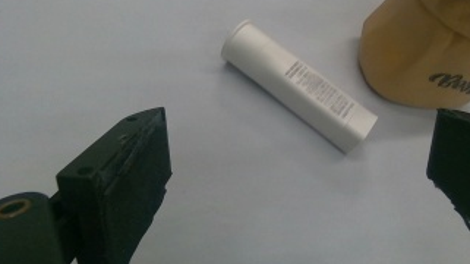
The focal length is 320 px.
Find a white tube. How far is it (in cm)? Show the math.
Position in the image: (324, 106)
Edges: (229, 36), (364, 137)
Span in pixels = sqrt((364 - 229)^2 + (137 - 36)^2) = 169 px
Real span ≈ 8.9 cm
Depth = focal length * real span / span in pixels = 320 * 8.9 / 169 = 16.9 cm
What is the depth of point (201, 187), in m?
0.147
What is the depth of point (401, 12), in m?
0.171
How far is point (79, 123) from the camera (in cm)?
15.0
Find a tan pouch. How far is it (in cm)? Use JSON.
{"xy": [439, 52], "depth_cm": 16.2}
